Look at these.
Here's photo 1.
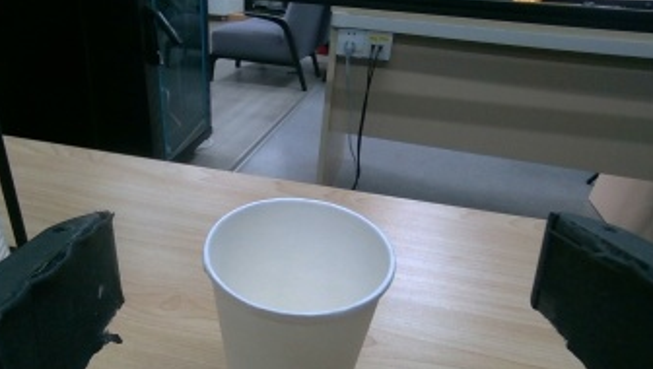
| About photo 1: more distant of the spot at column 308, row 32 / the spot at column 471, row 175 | The spot at column 308, row 32. |
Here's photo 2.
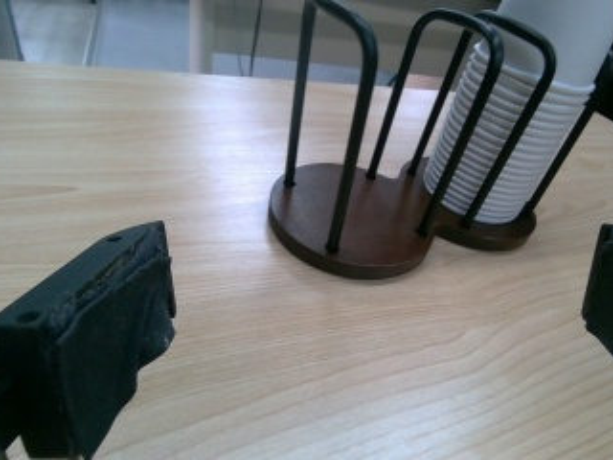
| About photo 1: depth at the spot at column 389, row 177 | 6.8 feet. |
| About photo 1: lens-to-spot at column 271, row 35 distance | 10.3 feet. |
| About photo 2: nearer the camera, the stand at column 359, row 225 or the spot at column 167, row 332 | The spot at column 167, row 332. |
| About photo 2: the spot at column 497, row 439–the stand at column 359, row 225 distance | 0.4 feet. |
